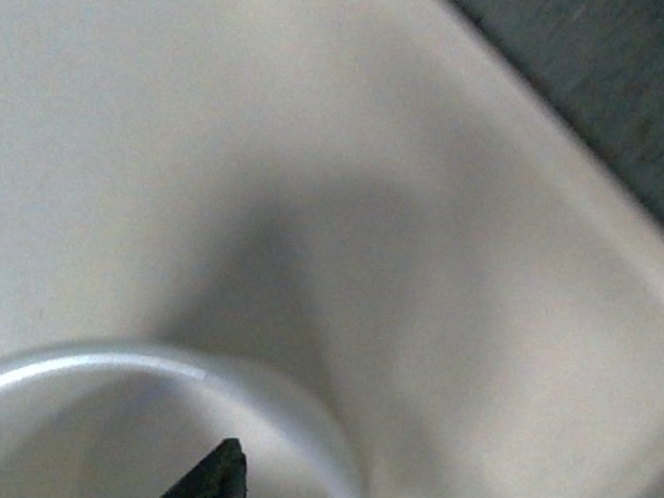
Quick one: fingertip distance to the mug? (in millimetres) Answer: 121
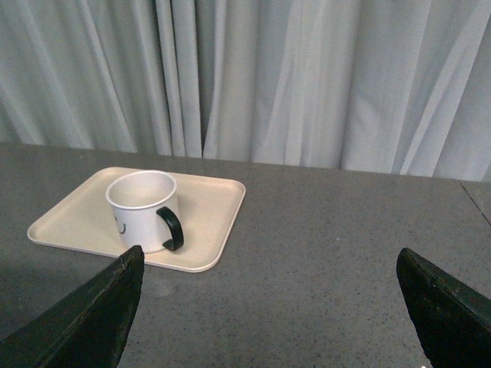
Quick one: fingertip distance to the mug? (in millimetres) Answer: 396
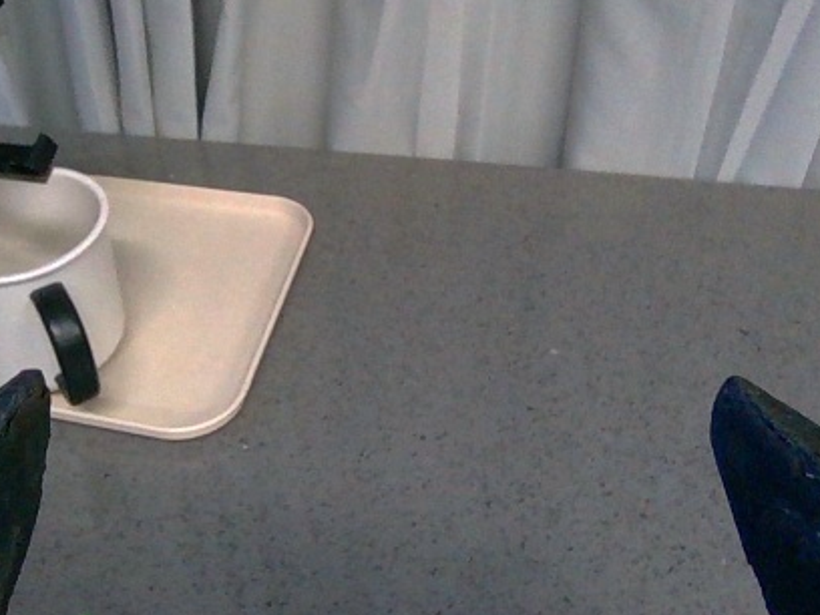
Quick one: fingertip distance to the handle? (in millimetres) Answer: 305
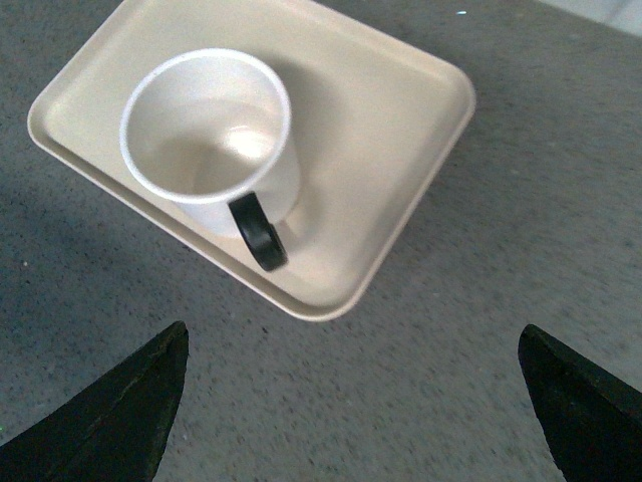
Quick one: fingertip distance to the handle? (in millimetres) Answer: 121
